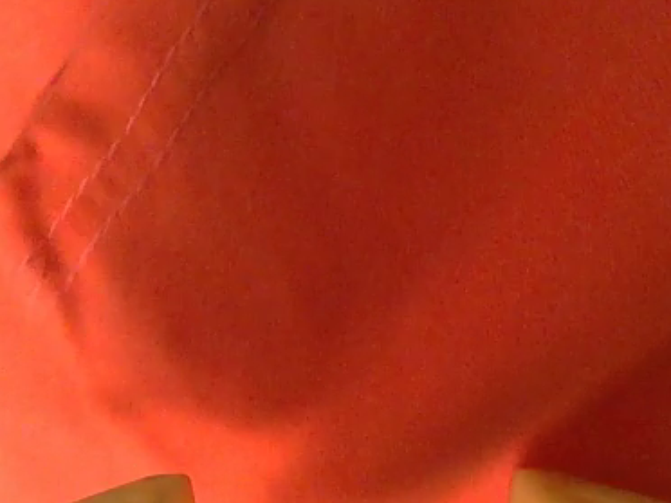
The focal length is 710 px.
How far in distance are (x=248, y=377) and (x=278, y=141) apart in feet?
0.124

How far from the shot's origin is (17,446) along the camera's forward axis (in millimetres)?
147

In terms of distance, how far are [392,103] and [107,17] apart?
0.053m

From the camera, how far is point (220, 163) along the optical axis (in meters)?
0.109

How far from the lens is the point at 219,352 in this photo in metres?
0.114

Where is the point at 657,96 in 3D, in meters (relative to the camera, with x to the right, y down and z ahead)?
(0.036, -0.018, 0.078)

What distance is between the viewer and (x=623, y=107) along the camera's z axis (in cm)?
8.0

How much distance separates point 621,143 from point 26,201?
0.103 meters

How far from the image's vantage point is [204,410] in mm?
116

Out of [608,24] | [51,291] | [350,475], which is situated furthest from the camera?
[51,291]

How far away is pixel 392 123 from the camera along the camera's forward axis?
94 mm

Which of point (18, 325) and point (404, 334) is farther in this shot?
point (18, 325)

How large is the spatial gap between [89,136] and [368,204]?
5.3 cm

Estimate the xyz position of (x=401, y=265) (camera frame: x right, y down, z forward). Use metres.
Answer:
(0.009, 0.002, 0.098)

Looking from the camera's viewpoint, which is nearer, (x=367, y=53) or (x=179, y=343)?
(x=367, y=53)

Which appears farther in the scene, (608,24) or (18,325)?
(18,325)

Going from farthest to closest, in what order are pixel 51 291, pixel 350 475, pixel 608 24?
pixel 51 291, pixel 350 475, pixel 608 24

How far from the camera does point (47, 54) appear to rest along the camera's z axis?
128 millimetres

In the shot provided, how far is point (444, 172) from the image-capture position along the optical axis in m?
0.092

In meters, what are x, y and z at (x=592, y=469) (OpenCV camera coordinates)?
(0.033, 0.028, 0.090)

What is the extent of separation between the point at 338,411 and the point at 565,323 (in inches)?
1.47

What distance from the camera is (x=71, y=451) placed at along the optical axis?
0.138 meters
